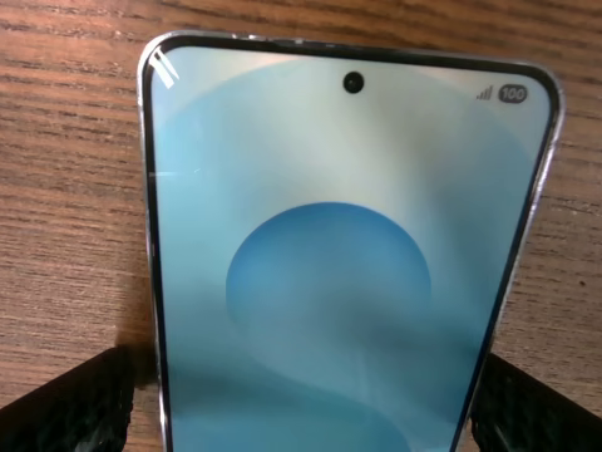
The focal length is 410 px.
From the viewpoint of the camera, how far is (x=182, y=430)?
0.093 metres

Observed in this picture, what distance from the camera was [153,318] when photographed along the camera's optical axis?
0.301 feet

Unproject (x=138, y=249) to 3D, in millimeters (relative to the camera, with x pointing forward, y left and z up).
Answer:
(86, 34, -5)

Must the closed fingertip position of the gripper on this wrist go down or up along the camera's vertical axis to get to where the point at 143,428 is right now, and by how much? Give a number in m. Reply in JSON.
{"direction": "down", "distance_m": 0.018}

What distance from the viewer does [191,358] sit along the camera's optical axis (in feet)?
0.281

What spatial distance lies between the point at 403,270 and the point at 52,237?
0.238 feet

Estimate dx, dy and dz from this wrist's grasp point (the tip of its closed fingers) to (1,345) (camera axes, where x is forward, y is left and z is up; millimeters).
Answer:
(0, 71, 6)

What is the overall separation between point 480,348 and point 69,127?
0.311ft

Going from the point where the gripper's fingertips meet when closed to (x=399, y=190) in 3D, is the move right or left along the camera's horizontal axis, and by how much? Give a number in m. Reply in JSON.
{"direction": "right", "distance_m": 0.018}

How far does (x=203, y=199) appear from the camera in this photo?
7.4 centimetres

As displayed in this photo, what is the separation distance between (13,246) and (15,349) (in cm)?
2.7

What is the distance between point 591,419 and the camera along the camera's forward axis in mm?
62

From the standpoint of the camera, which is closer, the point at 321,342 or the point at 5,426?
the point at 5,426

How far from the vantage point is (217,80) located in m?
0.067

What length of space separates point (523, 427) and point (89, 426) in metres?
0.084

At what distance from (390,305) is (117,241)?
5.8 cm

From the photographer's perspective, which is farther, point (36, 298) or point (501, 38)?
point (36, 298)

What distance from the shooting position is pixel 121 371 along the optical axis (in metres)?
0.091

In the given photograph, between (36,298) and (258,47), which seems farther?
(36,298)

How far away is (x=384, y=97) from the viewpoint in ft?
0.225

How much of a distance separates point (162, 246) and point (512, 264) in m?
0.069

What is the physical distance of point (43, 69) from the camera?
0.073m

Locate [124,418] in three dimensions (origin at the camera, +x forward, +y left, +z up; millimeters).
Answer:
(93, 40, -44)

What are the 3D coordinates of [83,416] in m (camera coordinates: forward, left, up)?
(0.077, 0.041, -0.036)

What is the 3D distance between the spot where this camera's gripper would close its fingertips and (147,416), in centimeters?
4.3
